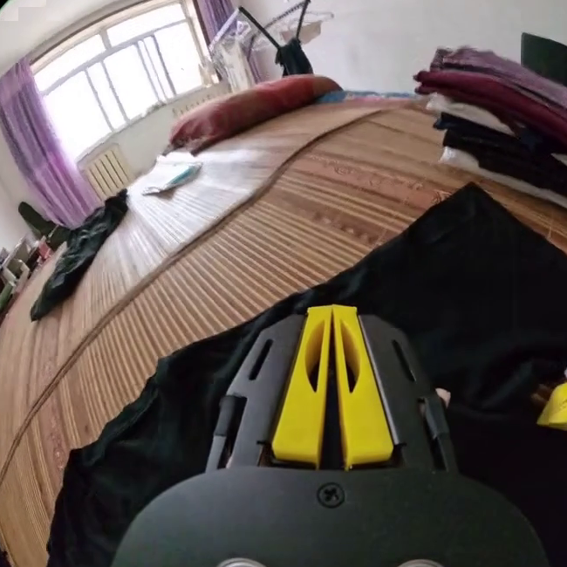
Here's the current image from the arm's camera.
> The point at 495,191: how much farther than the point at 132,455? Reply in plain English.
Along the optical axis, the point at 495,191 is offset behind the point at 132,455 by 4.4 cm.
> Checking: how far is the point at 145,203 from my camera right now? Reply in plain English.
The camera depth at the point at 145,203 is 72.0 cm.
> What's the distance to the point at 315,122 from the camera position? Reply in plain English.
By my estimate, the point at 315,122 is 59.8 cm from the camera.
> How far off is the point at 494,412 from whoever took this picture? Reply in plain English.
The range from the camera to the point at 494,412 is 13.1 cm.
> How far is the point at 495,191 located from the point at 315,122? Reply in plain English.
Measured point to point, the point at 495,191 and the point at 315,122 are 51.1 cm apart.
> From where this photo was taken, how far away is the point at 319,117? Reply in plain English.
Measured from the camera, the point at 319,117 is 63.6 cm away.
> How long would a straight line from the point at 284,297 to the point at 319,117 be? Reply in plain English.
Taking depth into account, the point at 284,297 and the point at 319,117 are 63.0 cm apart.
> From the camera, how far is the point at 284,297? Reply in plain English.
The range from the camera to the point at 284,297 is 27.6 cm.
